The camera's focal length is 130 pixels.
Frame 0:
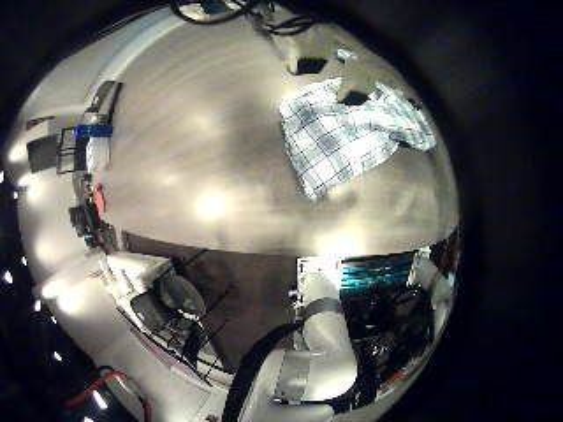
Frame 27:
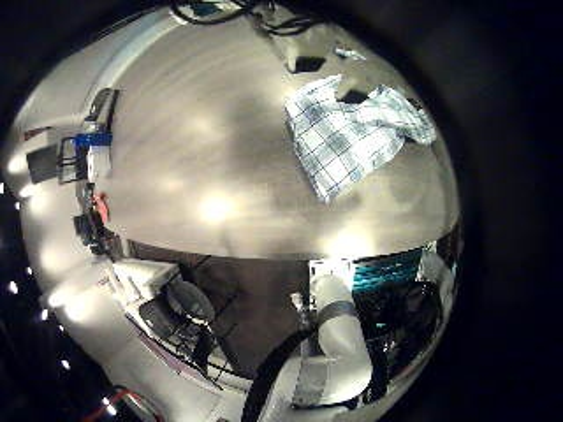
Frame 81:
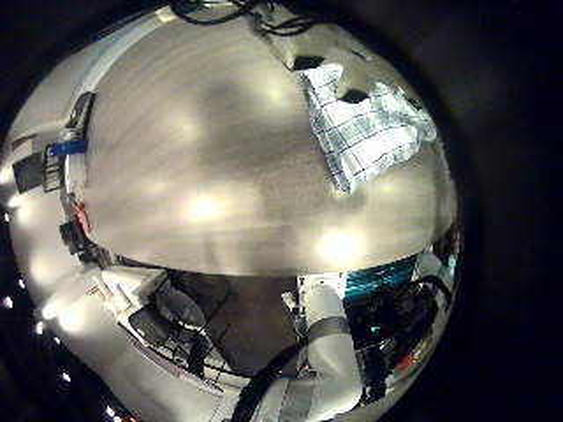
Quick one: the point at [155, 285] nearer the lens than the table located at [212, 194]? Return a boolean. false
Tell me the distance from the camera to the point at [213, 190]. It's roughly 22.6 cm from the lens.
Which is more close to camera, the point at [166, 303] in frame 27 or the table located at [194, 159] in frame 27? The table located at [194, 159] in frame 27 is closer.
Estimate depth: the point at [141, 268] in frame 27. 150.7 cm from the camera.
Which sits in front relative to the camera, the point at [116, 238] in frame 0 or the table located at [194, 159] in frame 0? The table located at [194, 159] in frame 0 is closer to the camera.
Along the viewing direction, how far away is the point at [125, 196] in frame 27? Its depth is about 49.1 cm.
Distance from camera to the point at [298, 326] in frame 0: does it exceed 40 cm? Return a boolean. false
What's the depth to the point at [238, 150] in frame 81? The camera is 18.7 cm from the point at [238, 150] in frame 81.
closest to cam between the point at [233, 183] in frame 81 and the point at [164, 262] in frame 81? The point at [233, 183] in frame 81 is closest.
